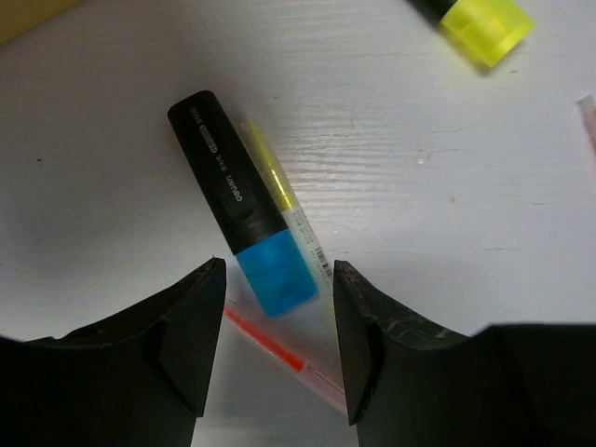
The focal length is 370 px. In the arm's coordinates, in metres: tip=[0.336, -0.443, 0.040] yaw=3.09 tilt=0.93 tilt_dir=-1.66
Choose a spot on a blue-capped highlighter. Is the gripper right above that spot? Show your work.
Blue-capped highlighter: pixel (247, 214)
Spot straight below the gripper: (277, 266)
Gap right in the image: about -0.013 m
Gap up in the image: about 0.023 m
Image right, in the arm's axes = (cos(yaw), sin(yaw)) = (cos(3.09), sin(3.09)) = (-0.999, 0.052)
Image up, in the arm's axes = (-sin(yaw), cos(yaw)) = (-0.052, -0.999)
Move = gap right * image right + gap up * image up = -0.013 * (-0.999, 0.052) + 0.023 * (-0.052, -0.999) = (0.012, -0.024) m
Target = tip + move = (0.336, -0.443) + (0.012, -0.024) = (0.348, -0.467) m
Distance to move = sqrt(0.012^2 + (-0.024)^2) = 0.027 m
Lined up (within 0.02 m)? 0.027 >= 0.02, so no
